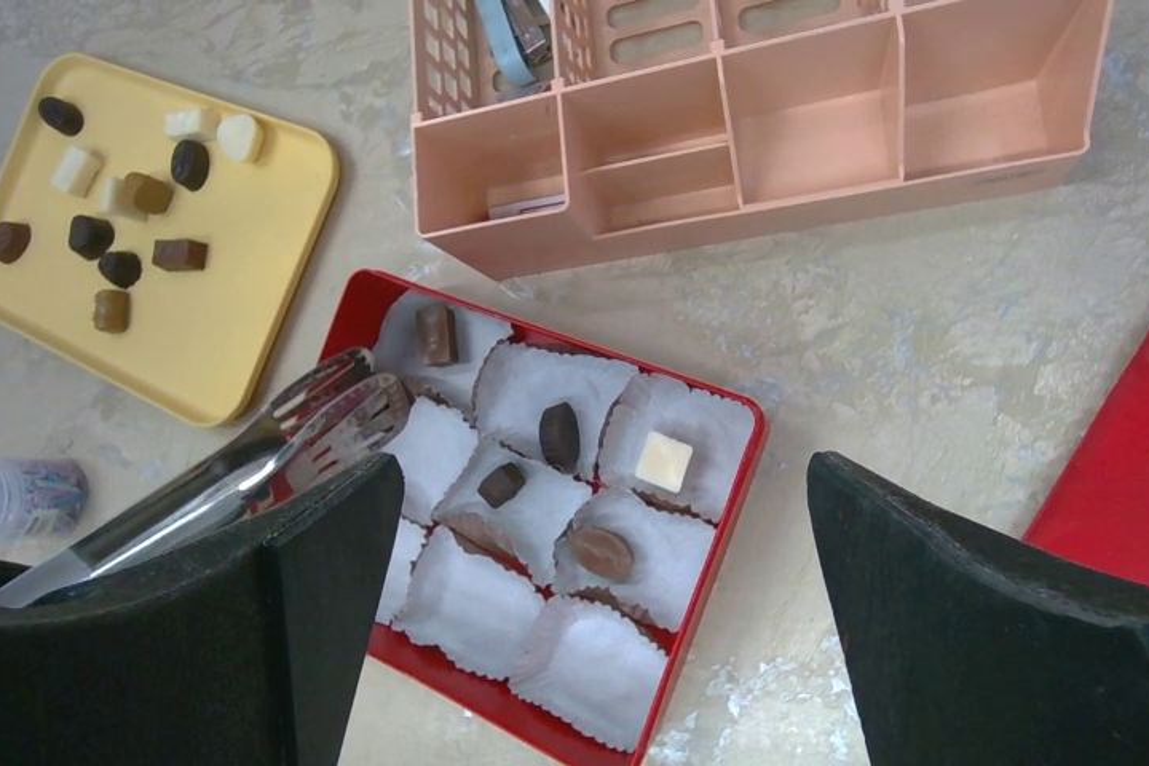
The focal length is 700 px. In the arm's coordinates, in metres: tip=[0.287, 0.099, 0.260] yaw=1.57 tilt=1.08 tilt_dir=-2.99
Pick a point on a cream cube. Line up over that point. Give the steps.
Cream cube: at (664, 458)
Spot straight below the gripper: (729, 490)
Offset right in the picture ≈ -0.033 m
Offset up in the picture ≈ 0.017 m
Picture right, in the arm's axes = (cos(yaw), sin(yaw)) = (cos(1.57), sin(1.57)) = (0.001, 1.000)
Picture up, in the arm's axes = (-sin(yaw), cos(yaw)) = (-1.000, 0.001)
Move = offset right * picture right + offset up * picture up = -0.033 * (0.001, 1.000) + 0.017 * (-1.000, 0.001) = (-0.017, -0.033) m
Target = tip + move = (0.287, 0.099) + (-0.017, -0.033) = (0.270, 0.066) m
Distance to move = sqrt((-0.017)^2 + (-0.033)^2) = 0.037 m
Lined up before the move (within 0.02 m)? 0.037 >= 0.02, so no
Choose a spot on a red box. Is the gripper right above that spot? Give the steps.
Red box: at (374, 291)
Spot straight below the gripper: (729, 490)
Offset right in the picture ≈ -0.203 m
Offset up in the picture ≈ 0.119 m
Picture right, in the arm's axes = (cos(yaw), sin(yaw)) = (cos(1.57), sin(1.57)) = (0.001, 1.000)
Picture up, in the arm's axes = (-sin(yaw), cos(yaw)) = (-1.000, 0.001)
Move = offset right * picture right + offset up * picture up = -0.203 * (0.001, 1.000) + 0.119 * (-1.000, 0.001) = (-0.119, -0.203) m
Target = tip + move = (0.287, 0.099) + (-0.119, -0.203) = (0.168, -0.104) m
Distance to move = sqrt((-0.119)^2 + (-0.203)^2) = 0.235 m
Lined up (within 0.02 m)? 0.235 >= 0.02, so no
